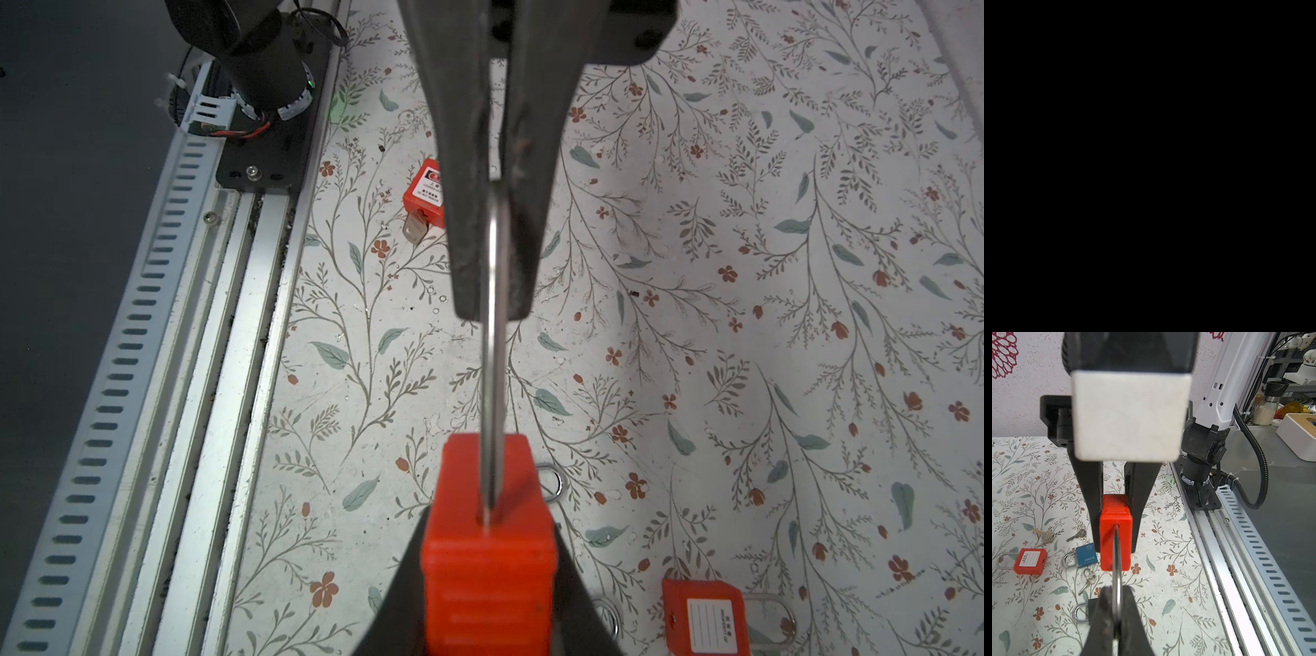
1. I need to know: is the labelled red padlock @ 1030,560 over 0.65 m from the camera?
nope
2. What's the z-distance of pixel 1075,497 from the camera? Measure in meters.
0.420 m
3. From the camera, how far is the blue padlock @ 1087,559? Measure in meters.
0.309 m
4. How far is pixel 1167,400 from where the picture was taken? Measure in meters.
0.056 m
